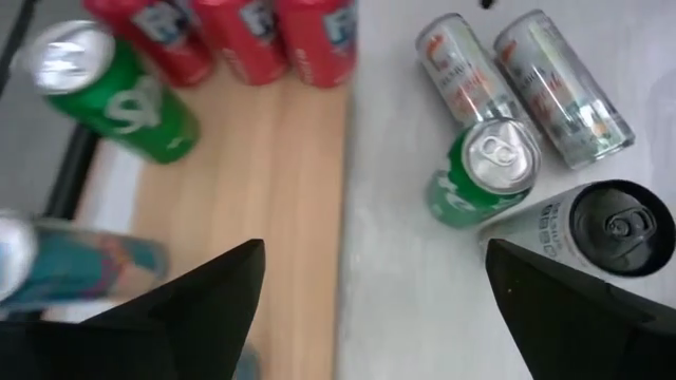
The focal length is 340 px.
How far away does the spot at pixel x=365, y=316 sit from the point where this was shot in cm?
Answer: about 32.5 cm
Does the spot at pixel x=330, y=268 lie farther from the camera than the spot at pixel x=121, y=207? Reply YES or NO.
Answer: NO
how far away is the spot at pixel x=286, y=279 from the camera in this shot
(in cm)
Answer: about 29.2 cm
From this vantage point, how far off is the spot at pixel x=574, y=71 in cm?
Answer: about 31.4 cm
